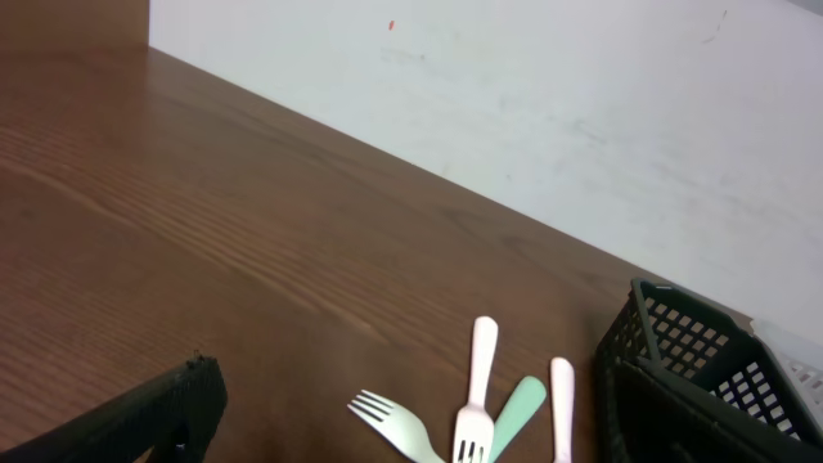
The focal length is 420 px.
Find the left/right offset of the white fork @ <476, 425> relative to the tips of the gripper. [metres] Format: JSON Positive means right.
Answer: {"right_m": 0.045}
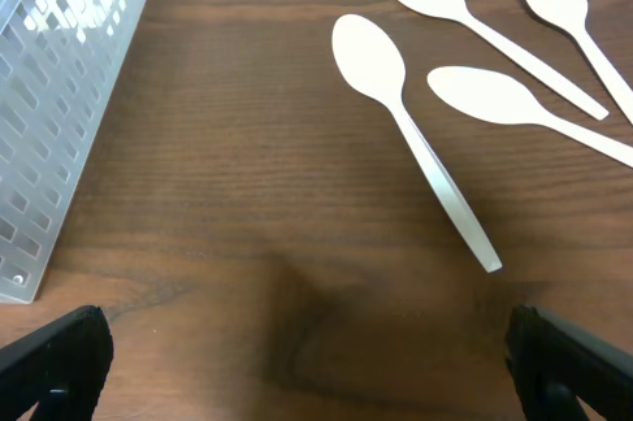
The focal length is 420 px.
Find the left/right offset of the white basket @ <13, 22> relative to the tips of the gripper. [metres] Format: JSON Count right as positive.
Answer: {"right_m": -0.122}
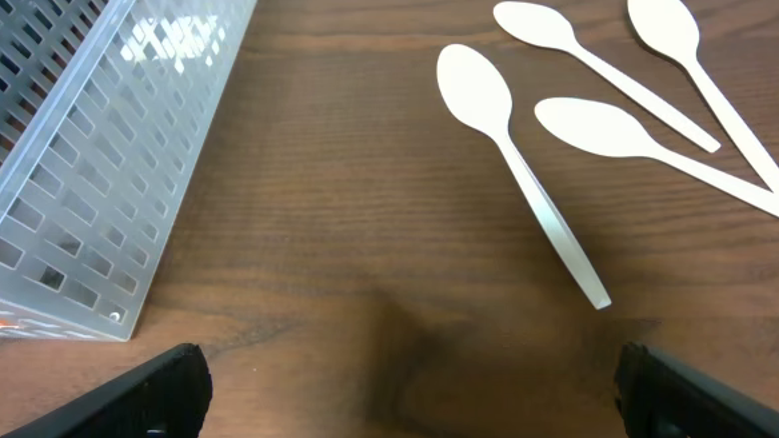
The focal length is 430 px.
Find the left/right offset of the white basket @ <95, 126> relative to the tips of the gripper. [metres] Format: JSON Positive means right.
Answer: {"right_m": -0.124}
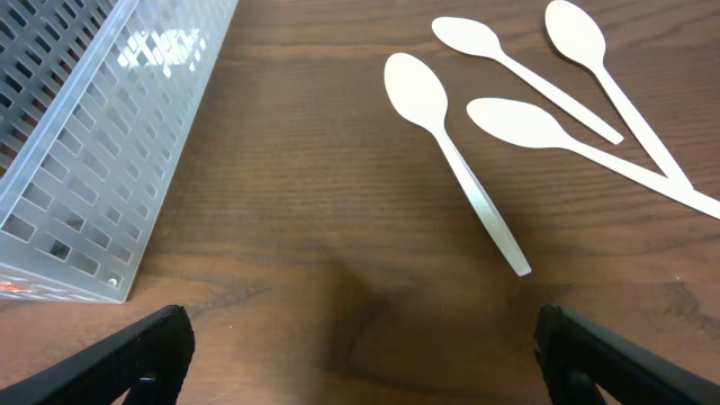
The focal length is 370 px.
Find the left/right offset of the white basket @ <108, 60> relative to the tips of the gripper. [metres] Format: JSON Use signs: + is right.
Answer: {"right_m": -0.122}
